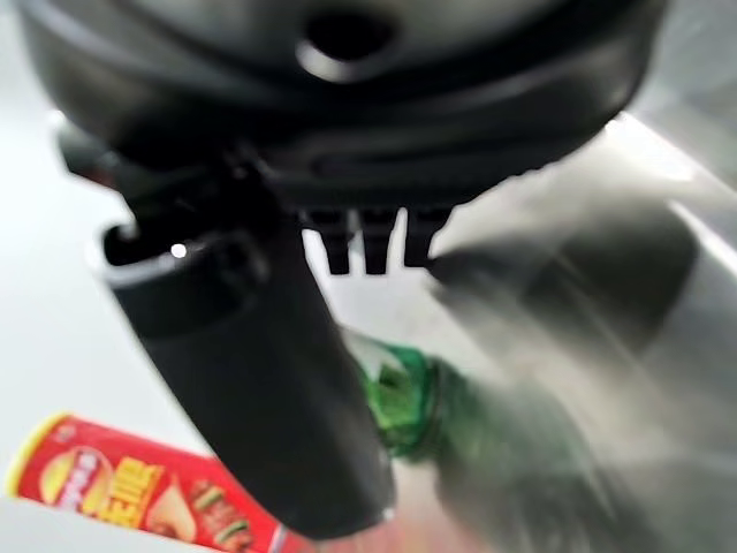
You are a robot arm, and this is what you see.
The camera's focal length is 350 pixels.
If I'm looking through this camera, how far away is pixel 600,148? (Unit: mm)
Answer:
About 91mm.
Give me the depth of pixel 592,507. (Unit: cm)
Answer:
Close to 7cm.
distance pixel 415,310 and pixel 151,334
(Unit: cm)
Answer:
Somewhere around 11cm.
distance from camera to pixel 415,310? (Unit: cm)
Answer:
Approximately 15cm.
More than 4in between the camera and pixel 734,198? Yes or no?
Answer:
No
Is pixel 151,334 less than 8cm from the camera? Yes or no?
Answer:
Yes
